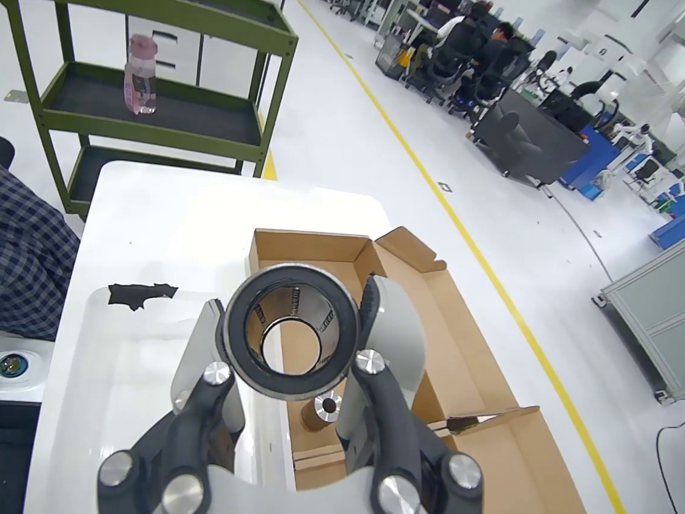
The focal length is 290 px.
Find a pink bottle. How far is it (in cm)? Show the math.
Position in the image: (141, 61)
Endpoints: (125, 74), (154, 74)
Size in pixels = 154 - 125 = 29 px
Physical size ≈ 8.8 cm
Depth = focal length × physical size / size in pixels = 290 × 8.8 / 29 = 88.0 cm
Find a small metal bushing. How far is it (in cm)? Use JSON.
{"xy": [322, 411], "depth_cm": 33.6}
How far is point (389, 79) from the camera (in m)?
3.56
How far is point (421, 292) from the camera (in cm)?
55.5
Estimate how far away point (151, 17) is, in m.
0.61
